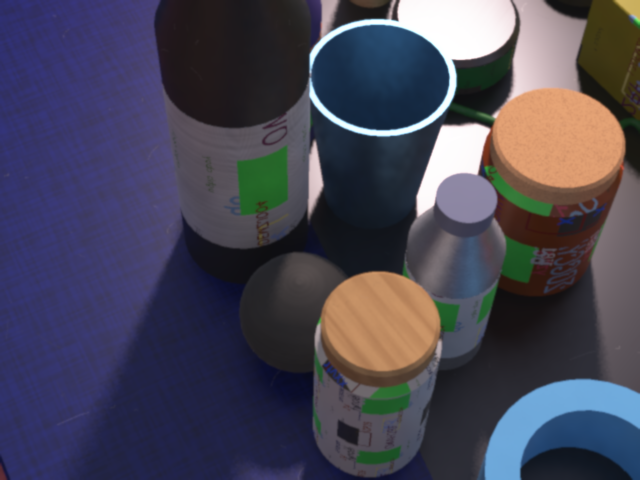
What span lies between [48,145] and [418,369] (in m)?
0.330

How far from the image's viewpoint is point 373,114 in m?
0.742

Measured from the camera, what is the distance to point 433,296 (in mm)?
625

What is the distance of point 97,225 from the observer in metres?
0.741

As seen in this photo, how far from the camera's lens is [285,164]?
635 millimetres

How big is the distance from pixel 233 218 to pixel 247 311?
52mm

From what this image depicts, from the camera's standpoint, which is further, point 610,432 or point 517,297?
point 517,297

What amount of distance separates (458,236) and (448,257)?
15mm

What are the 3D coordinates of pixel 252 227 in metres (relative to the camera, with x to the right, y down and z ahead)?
(-0.037, -0.007, 0.669)

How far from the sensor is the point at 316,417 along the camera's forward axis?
63.4 cm

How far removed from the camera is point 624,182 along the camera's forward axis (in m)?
0.764

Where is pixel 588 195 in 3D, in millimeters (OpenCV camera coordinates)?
(141, -23, 634)

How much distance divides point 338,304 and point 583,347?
0.644 ft

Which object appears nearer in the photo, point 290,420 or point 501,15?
point 290,420

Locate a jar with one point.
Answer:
[551, 185]

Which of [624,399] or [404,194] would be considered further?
[404,194]

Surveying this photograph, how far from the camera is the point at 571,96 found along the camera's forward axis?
2.165 feet

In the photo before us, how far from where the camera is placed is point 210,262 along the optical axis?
71.0 centimetres
